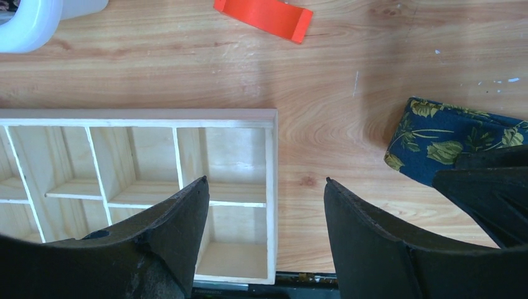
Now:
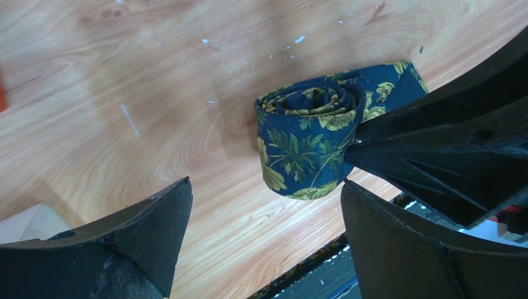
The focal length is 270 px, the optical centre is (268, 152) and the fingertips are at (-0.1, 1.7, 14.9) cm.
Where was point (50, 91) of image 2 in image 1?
[327, 44]
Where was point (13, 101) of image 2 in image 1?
[305, 42]
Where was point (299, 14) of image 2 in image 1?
[524, 59]
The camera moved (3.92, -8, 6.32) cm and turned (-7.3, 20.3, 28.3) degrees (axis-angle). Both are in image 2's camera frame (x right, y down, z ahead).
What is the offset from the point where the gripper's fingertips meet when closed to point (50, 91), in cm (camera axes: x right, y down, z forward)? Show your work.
Match in image 1: (327, 44)
Lens distortion: small
With the camera's turn undone = (327, 44) rotated by (7.3, -20.3, -28.3) degrees = (162, 7)
Shift in x = 162 − 50 = 112 px
Pixels from centre = 162 − 268 = -106 px
Depth = (focal length × move right − pixels from centre × move ahead) ÷ shift = (270 × 3.92 − (-106) × 6.32) ÷ 112 = (1058.4 − (-669.92)) ÷ 112 = 1728.32 ÷ 112 = 15.4 cm
Right of the camera ≈ -12.6 cm
Down from the camera ≈ -3.5 cm
Offset = (right, down, depth) − fingertips = (-12.6, -3.5, 15.4) − (-0.1, 1.7, 14.9) = (-12.5, -5.2, 0.5) cm
Is that point where the fingertips would close? no
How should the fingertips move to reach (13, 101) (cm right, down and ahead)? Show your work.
Match in image 1: (305, 42)
Lens distortion: small
With the camera's turn undone = (305, 42) rotated by (7.3, -20.3, -28.3) degrees = (138, 13)
Shift in x = 138 − 13 = 125 px
Pixels from centre = 138 − 268 = -130 px
Depth = (focal length × move right − pixels from centre × move ahead) ÷ shift = (270 × 3.92 − (-130) × 6.32) ÷ 125 = (1058.4 − (-821.6)) ÷ 125 = 1880 ÷ 125 = 15.0 cm
Right of the camera ≈ -14.4 cm
Down from the camera ≈ -2.9 cm
Offset = (right, down, depth) − fingertips = (-14.4, -2.9, 15.0) − (-0.1, 1.7, 14.9) = (-14.3, -4.6, 0.1) cm
Is that point where the fingertips would close? no
